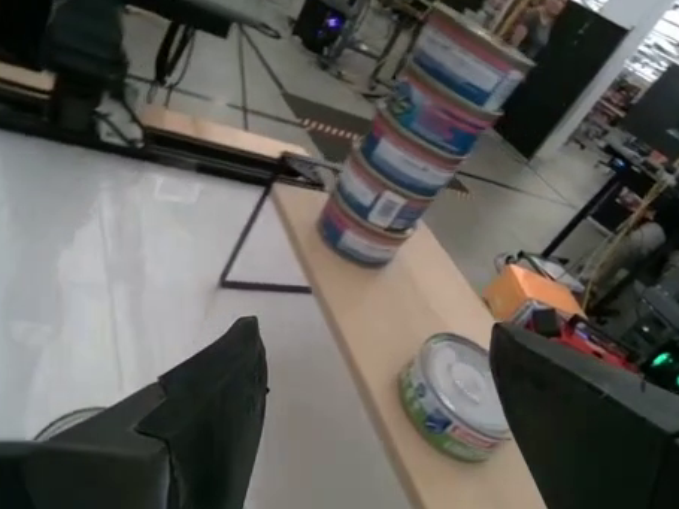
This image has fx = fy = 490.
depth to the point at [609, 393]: 6.9 centimetres
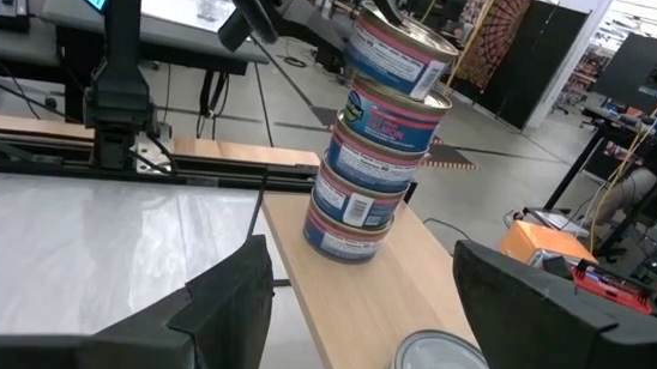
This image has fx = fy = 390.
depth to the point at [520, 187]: 378.7 centimetres
